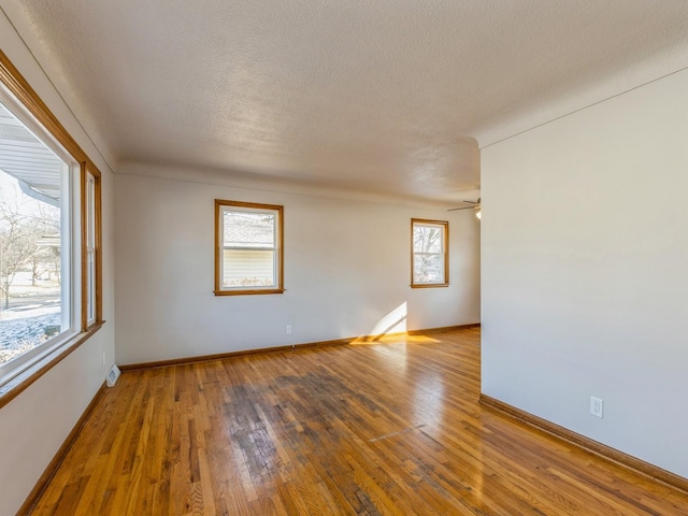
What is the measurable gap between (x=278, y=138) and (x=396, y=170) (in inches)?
66.9

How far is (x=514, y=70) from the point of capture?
2076mm

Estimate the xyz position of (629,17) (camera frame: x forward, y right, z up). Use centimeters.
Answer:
(162, 142, 120)

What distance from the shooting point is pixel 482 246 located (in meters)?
3.18

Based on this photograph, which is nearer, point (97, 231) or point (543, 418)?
point (543, 418)

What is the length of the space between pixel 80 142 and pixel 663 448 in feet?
15.0

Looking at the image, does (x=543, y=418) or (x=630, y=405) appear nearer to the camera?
(x=630, y=405)

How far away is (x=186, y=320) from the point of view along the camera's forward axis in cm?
429

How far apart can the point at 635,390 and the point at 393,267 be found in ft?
13.2

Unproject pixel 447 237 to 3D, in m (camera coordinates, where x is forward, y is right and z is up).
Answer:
(6.55, 2.10, 0.42)

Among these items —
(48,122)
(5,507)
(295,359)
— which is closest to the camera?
(5,507)

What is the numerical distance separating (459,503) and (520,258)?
6.28 feet

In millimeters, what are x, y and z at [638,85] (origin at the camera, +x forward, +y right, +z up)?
(2064, 1873, 1099)

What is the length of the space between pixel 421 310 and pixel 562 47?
4.89 metres

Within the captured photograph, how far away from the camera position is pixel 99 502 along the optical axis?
1763 millimetres

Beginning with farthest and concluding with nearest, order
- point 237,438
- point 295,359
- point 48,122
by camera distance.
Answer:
point 295,359 > point 237,438 > point 48,122

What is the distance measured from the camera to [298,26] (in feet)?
5.53

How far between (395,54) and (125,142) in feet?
9.49

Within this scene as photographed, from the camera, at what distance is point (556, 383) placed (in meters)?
2.50

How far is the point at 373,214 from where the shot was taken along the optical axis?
5.75 m

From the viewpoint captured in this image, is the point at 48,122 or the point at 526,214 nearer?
the point at 48,122

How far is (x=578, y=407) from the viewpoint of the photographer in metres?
2.36

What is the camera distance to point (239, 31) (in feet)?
5.65
